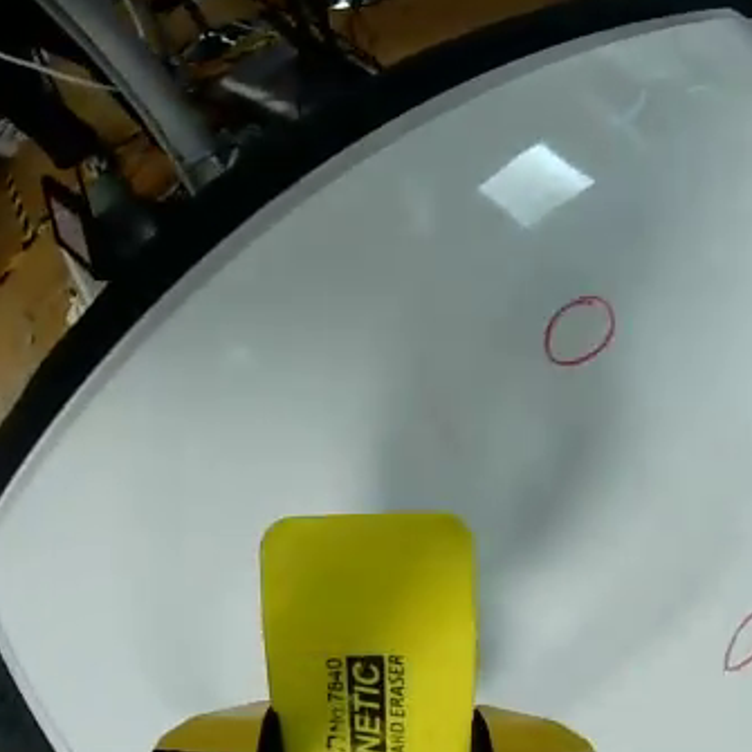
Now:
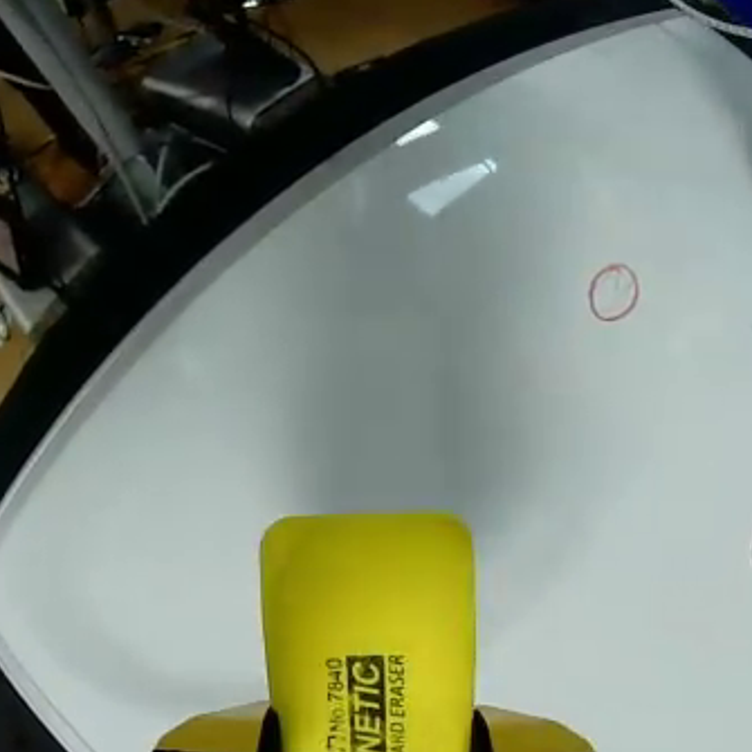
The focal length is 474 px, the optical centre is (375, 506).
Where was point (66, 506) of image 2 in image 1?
[46, 507]
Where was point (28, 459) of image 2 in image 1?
[24, 462]
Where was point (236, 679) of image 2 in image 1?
[154, 681]
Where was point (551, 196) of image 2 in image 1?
[523, 215]
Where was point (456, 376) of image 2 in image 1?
[374, 423]
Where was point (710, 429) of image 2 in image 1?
[690, 503]
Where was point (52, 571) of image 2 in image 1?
[33, 560]
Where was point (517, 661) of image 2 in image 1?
hidden
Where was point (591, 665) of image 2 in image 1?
hidden
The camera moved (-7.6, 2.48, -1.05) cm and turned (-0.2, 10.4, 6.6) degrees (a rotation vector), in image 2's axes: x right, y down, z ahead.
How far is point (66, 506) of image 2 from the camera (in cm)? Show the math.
Match in image 1: (46, 507)
Lens distortion: too large to triangulate
Depth ≈ 20.4 cm
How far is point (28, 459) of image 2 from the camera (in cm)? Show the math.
Match in image 1: (24, 462)
Lens distortion: too large to triangulate
Depth ≈ 20.7 cm
